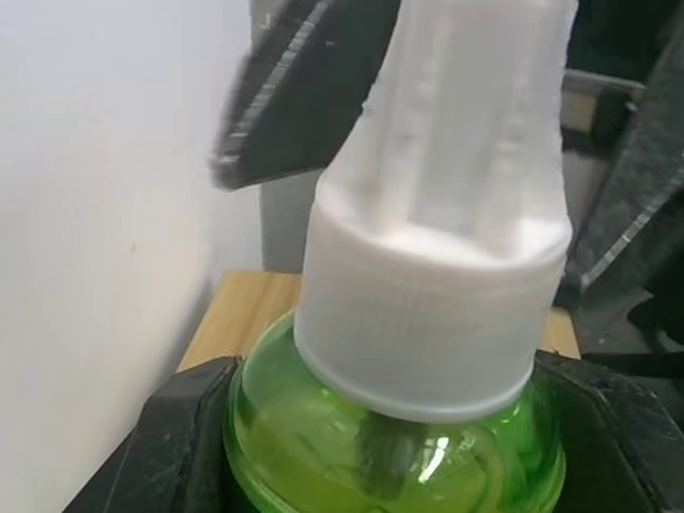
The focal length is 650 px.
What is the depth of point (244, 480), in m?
0.071
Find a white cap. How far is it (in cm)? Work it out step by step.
Position in the image: (439, 238)
Opposite edges: (339, 153), (563, 207)
Apparent size = sqrt((563 - 339)^2 + (207 - 153)^2) = 230 px
Actual size ≈ 2.2 cm
Distance = focal length * actual size / apparent size = 650 * 2.2 / 230 = 6.2 cm
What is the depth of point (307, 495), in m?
0.068
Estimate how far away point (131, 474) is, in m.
0.065
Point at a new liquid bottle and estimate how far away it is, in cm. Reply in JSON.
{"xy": [391, 439], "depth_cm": 6.7}
